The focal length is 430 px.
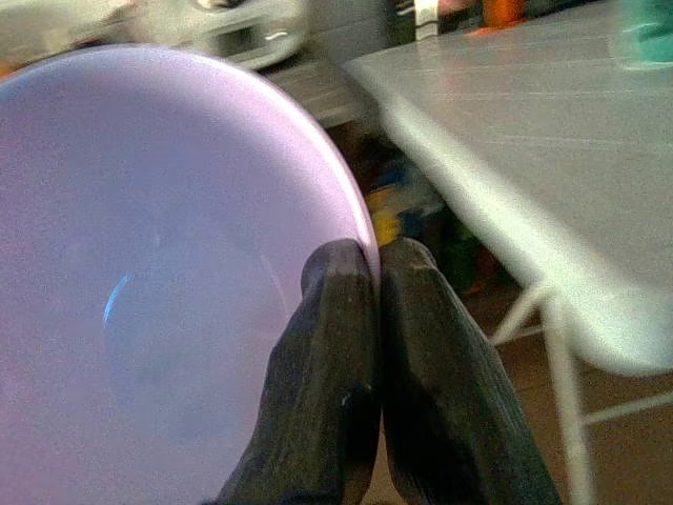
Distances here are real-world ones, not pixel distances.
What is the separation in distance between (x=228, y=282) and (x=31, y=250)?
0.062 metres

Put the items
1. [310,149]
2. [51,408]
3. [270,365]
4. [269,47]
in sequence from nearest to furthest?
[270,365]
[310,149]
[51,408]
[269,47]

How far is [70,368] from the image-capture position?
135 millimetres

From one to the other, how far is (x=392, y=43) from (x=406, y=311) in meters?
1.052

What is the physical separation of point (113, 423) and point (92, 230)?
0.061 metres

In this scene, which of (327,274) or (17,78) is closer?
(327,274)

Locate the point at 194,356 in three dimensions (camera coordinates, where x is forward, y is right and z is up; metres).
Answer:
(0.132, -0.044, -0.034)

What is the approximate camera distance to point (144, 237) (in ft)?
0.448

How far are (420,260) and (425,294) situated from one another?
1.0cm

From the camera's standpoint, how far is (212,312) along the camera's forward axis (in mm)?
132

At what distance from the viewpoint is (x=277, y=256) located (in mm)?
124

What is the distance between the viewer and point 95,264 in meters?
0.139

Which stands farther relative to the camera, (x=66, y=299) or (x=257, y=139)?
(x=66, y=299)

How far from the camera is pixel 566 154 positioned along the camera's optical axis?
0.317 metres

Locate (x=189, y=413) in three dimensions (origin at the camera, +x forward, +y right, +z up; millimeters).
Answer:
(130, -45, -51)

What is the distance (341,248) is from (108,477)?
0.106 metres

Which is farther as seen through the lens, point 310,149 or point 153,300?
point 153,300

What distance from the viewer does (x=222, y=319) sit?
13.1 centimetres

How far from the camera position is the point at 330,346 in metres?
0.063

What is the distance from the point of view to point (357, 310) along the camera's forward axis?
0.226 feet

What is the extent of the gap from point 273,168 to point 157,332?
6.7cm

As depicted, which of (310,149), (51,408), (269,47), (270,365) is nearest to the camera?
(270,365)

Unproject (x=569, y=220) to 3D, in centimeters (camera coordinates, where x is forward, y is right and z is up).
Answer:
(25.8, 14.0, 1.5)
